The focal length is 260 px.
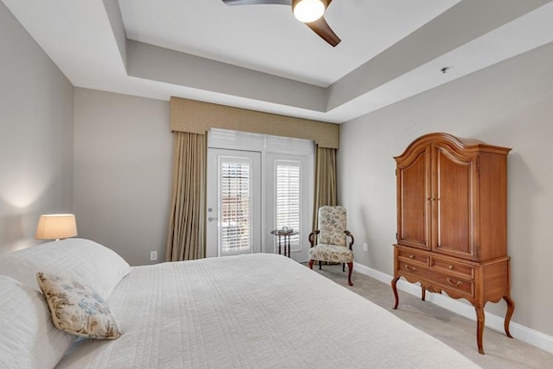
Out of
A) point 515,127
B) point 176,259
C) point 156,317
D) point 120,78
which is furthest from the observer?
point 176,259

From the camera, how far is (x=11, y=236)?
6.57 ft

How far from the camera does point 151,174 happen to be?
357cm

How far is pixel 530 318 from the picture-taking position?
227 centimetres

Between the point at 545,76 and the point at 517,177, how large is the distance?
89 centimetres

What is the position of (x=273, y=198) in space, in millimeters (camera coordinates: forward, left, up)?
(4426, 43, -238)

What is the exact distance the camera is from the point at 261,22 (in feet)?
8.39

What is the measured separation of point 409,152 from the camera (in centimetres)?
285

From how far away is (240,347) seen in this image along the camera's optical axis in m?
1.01

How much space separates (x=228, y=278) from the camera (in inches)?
69.7

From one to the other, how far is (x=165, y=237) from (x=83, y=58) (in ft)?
7.39

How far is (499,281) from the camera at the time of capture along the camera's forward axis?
7.62 ft

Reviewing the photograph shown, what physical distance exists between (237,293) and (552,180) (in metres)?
2.77

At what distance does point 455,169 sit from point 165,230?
3533mm

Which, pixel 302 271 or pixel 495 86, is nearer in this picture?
pixel 302 271

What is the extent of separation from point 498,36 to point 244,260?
2.80 m

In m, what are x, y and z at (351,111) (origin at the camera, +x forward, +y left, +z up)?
(4.04, -1.19, 1.14)

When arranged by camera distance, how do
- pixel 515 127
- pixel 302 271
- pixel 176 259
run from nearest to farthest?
1. pixel 302 271
2. pixel 515 127
3. pixel 176 259

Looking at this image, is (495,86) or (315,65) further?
(315,65)

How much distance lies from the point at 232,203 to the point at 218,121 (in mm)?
1246

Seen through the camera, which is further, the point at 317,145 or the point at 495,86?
the point at 317,145

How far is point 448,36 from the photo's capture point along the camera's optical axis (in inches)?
91.2

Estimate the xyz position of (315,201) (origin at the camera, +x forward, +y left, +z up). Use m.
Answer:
(4.64, -0.71, -0.30)
